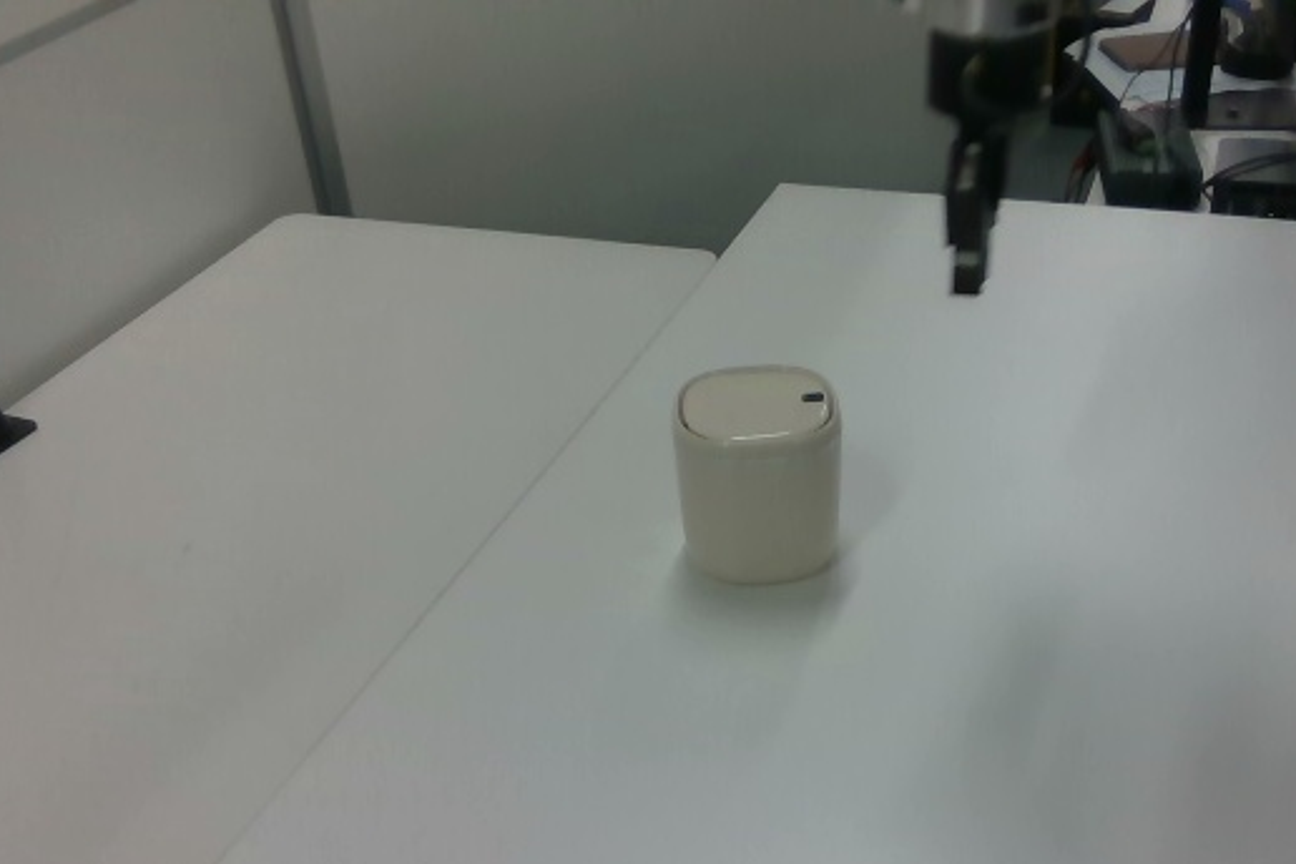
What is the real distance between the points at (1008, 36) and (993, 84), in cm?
2.9
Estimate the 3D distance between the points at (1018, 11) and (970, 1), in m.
0.030
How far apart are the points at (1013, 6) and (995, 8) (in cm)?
1.1
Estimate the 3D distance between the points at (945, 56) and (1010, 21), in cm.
4.9
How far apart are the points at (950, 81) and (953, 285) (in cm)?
14.6
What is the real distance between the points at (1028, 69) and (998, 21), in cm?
4.3
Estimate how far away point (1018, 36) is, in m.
0.963
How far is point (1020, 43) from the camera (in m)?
0.982
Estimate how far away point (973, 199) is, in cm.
98.7
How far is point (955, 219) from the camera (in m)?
1.007
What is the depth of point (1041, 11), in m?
0.934
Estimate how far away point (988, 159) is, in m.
0.994
